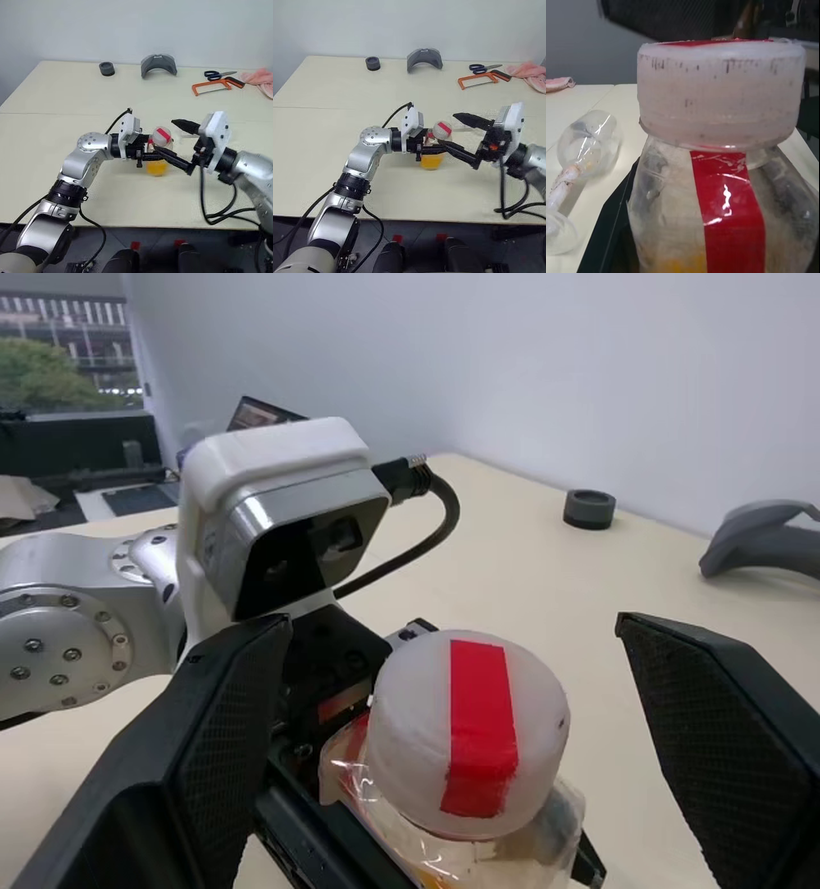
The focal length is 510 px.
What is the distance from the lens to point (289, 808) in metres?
0.126

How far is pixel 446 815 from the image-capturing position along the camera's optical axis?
95mm

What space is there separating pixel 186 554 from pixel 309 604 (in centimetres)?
4.4

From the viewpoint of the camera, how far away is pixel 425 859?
0.349 ft

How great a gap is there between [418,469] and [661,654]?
9.6 centimetres

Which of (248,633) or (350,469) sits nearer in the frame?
(248,633)

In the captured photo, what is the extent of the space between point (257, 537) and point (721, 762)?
0.096m

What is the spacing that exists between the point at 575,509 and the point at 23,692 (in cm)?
61.0

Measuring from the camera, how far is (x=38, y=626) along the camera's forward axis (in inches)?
6.73

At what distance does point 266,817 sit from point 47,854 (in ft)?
0.267

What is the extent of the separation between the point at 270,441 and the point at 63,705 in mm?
144

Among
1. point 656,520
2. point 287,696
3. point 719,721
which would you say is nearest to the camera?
point 719,721

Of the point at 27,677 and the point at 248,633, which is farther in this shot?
the point at 27,677

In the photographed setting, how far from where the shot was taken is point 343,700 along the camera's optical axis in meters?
0.153

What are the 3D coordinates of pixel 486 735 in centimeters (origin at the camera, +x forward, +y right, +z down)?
(9.1, 1.5, 2.7)

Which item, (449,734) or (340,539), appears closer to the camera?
(449,734)

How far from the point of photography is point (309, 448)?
12.4 cm

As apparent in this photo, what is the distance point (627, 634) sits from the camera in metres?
0.098

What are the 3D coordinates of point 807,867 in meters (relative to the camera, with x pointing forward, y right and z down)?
(0.058, 0.048, 0.033)

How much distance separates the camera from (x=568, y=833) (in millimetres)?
110

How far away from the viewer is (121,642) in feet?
0.625

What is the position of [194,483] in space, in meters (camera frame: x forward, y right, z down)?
(0.118, -0.048, -0.025)

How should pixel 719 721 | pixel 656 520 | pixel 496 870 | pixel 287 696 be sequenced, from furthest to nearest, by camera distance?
pixel 656 520 → pixel 287 696 → pixel 496 870 → pixel 719 721
